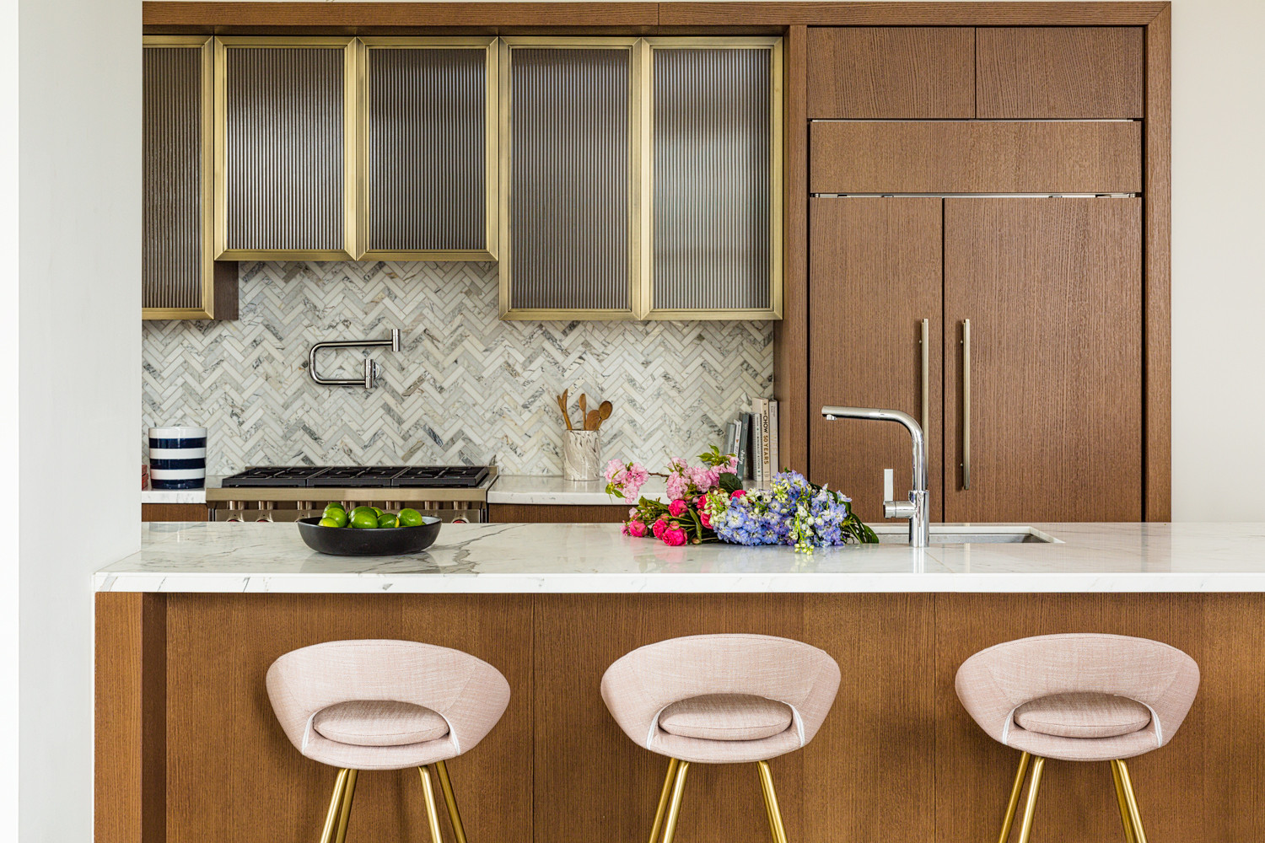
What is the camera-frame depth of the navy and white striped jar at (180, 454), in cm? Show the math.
Edge pixels: (177, 425), (177, 490)
Actual size across the line of sight ≈ 22.9 cm
Size in pixels = 490 - 425 = 65 px
Focal length ≈ 960 px
Depth = focal length · actual size / size in pixels = 960 · 22.9 / 65 = 338.2 cm
